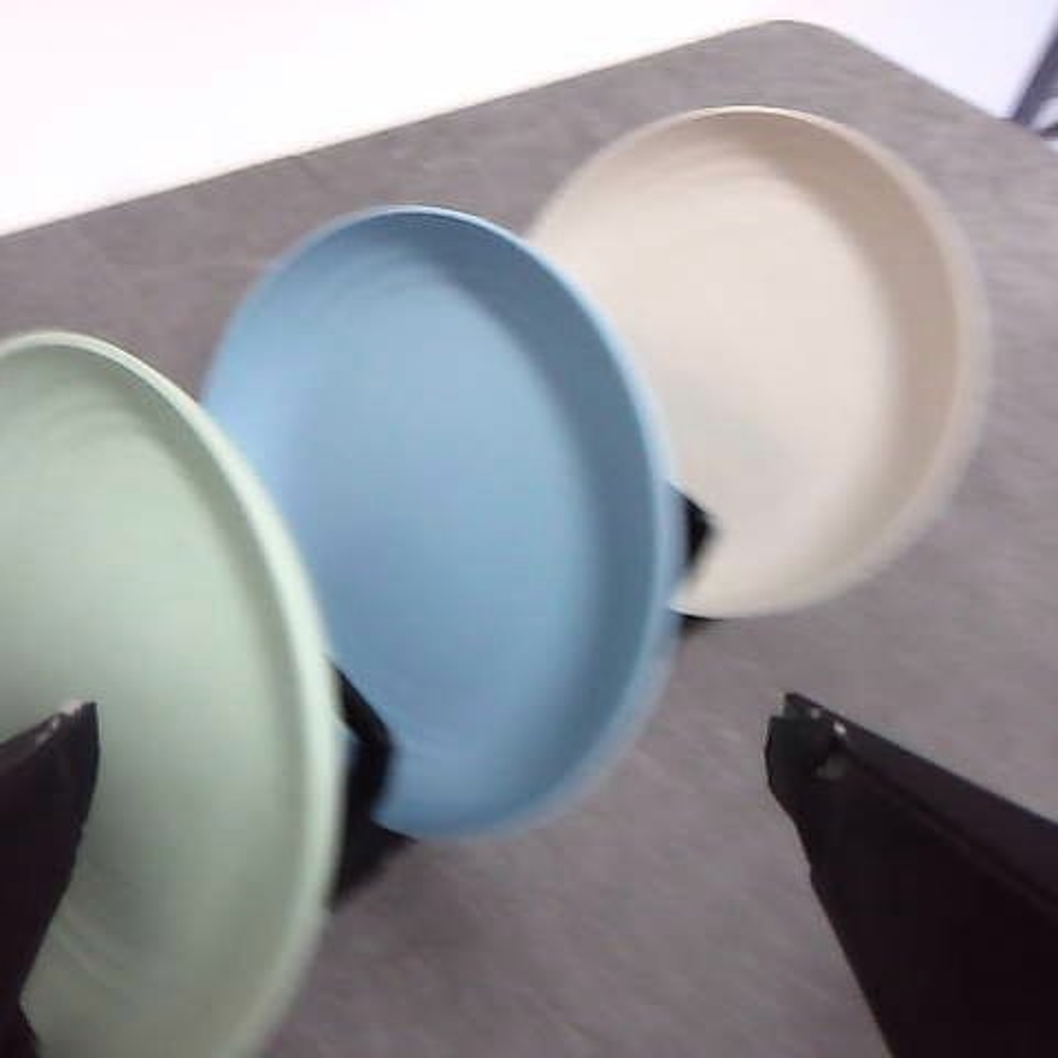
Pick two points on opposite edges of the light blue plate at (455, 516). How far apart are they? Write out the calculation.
Physical size ≈ 19.8 cm
Opposite edges: (347, 217), (583, 784)
Apparent size = √((583 − 347)² + (784 − 217)²) = 614 px
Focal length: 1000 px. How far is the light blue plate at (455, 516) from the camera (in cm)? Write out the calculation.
Distance = focal length × physical size / apparent size = 1000 × 19.8 / 614 = 32.2 cm
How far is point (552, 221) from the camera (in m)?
0.447
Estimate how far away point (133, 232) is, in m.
0.594
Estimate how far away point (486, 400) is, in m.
0.331
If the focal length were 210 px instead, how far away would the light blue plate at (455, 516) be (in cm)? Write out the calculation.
Distance = focal length × physical size / apparent size = 210 × 19.8 / 614 = 6.8 cm
